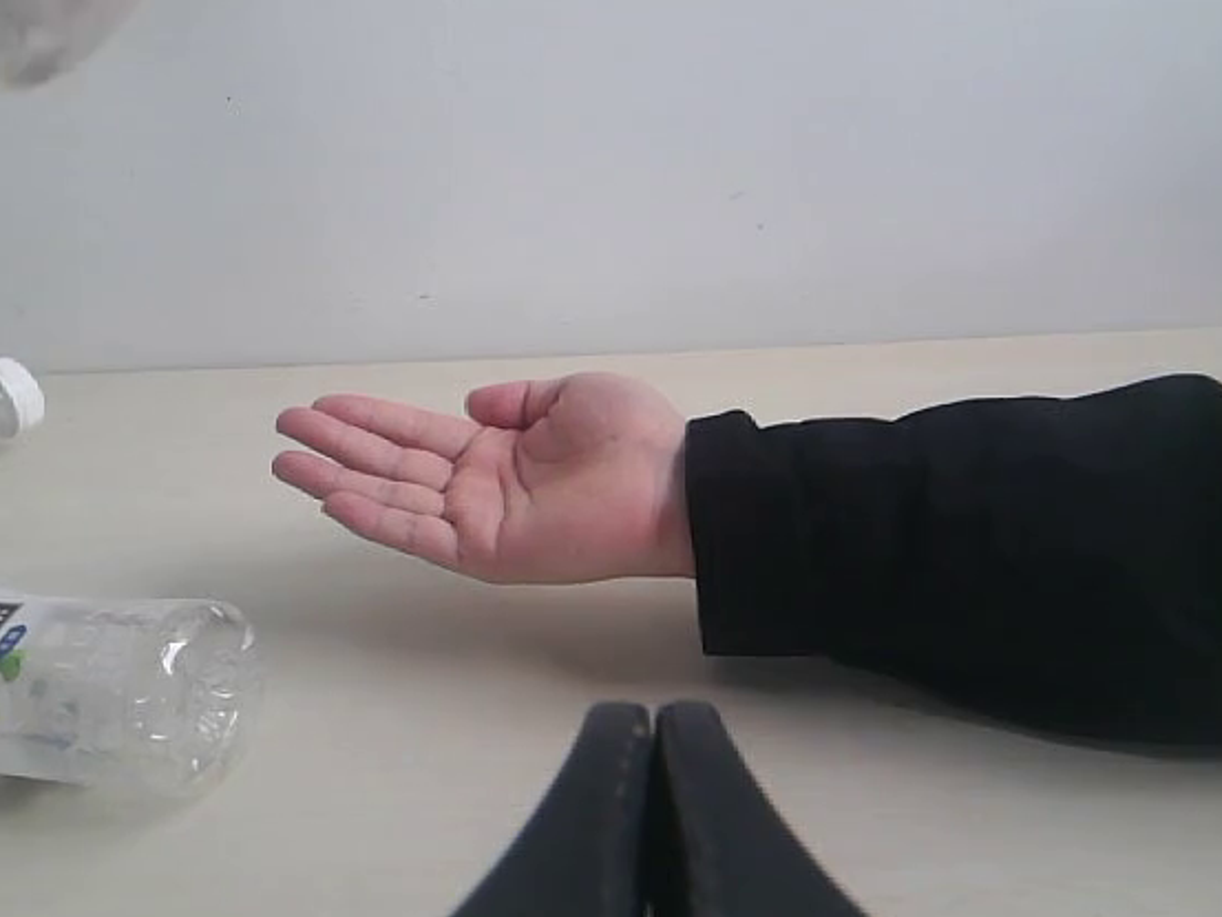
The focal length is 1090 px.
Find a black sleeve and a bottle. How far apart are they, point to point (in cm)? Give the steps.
Black sleeve: pixel (1123, 564), depth ≈ 33.0 cm
Bottle: pixel (135, 697), depth ≈ 34.6 cm
Difference across the image ≈ 30.8 cm
Depth difference = 34.6 - 33.0 = 1.6 cm
Straight-line distance = sqrt(difference across the image^2 + depth difference^2) = sqrt(30.8^2 + 1.6^2) = 30.8 cm
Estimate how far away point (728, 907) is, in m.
0.077
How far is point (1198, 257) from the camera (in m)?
0.683
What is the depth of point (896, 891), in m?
0.345
